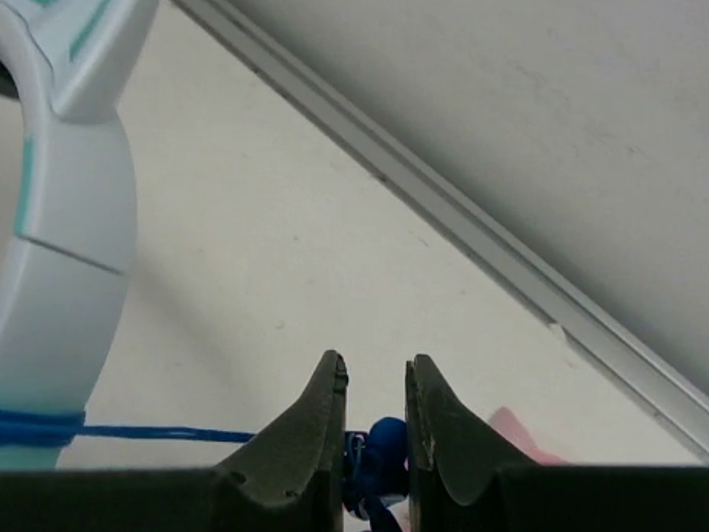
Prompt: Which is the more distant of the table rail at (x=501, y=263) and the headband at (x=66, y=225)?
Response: table rail

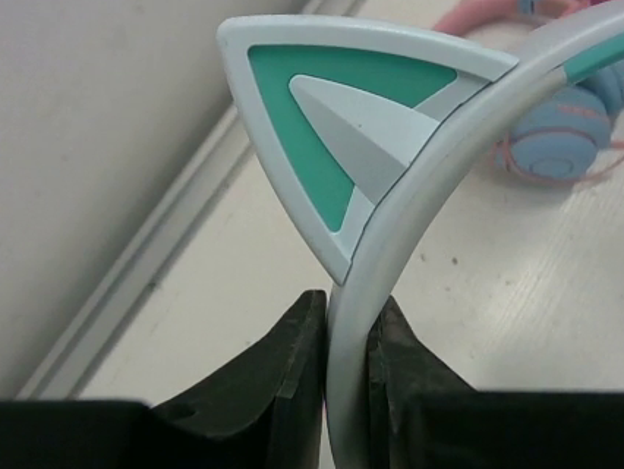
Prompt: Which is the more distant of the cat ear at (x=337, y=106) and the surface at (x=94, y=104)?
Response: surface at (x=94, y=104)

